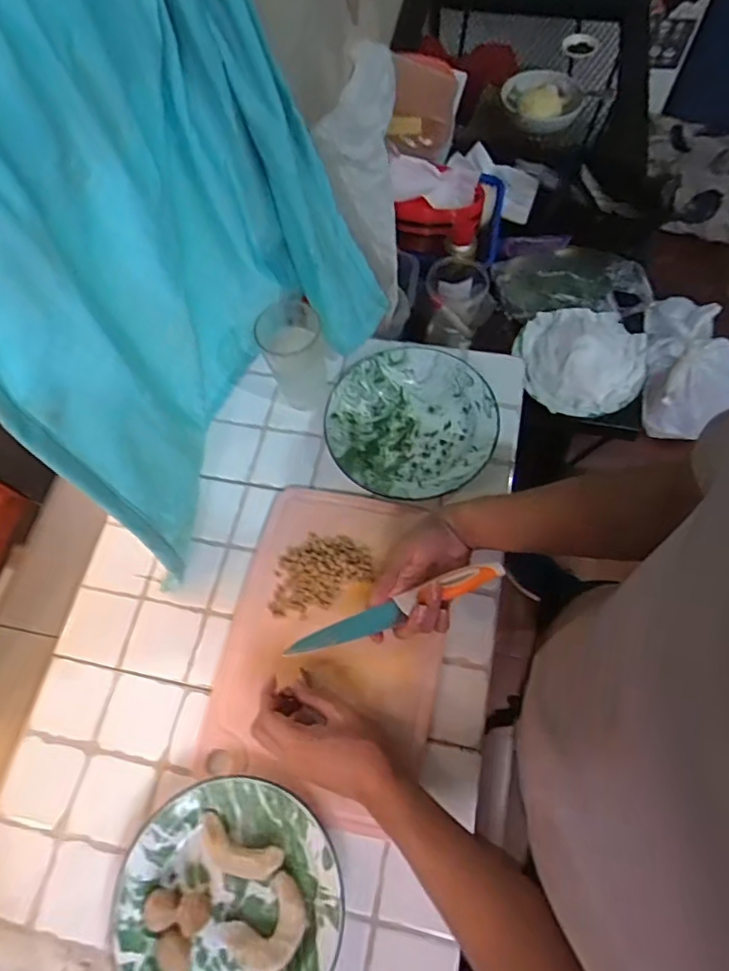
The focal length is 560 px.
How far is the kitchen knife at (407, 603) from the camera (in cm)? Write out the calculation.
Opposite edges: (294, 655), (502, 566)
Actual span parallel to the image plane: about 24.0 cm
Apparent span = sqrt((502 - 294)^2 + (655 - 566)^2) = 226 px
Depth = focal length * actual span / apparent span = 560 * 24.0 / 226 = 59.5 cm
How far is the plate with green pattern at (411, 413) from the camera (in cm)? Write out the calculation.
Opposite edges: (322, 424), (500, 424)
Actual span parallel to the image plane: about 22.8 cm
Apparent span = 500 - 322 = 178 px
Depth = focal length * actual span / apparent span = 560 * 22.8 / 178 = 71.7 cm
